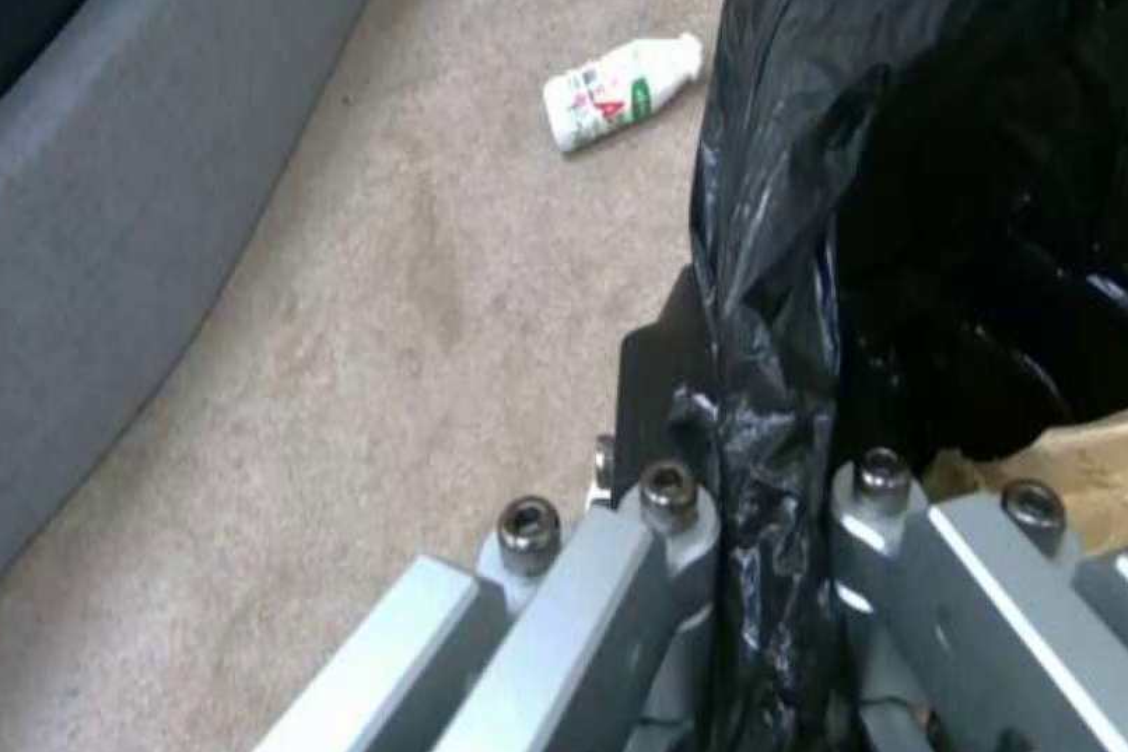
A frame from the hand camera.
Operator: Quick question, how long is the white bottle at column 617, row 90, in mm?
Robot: around 145 mm
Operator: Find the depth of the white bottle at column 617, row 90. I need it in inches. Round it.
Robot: around 24 in
